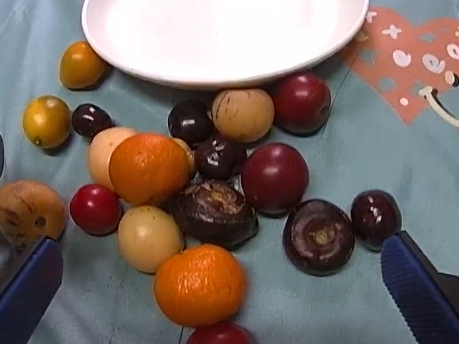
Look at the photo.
In terms of distance to the camera, between the small red fruit at [302, 100] and the orange at [201, 284] the larger belongs to the small red fruit.
The small red fruit at [302, 100] is roughly 3.7 cm across.
From where the picture was taken, the white plate at [212, 7] is about 34.8 cm away.
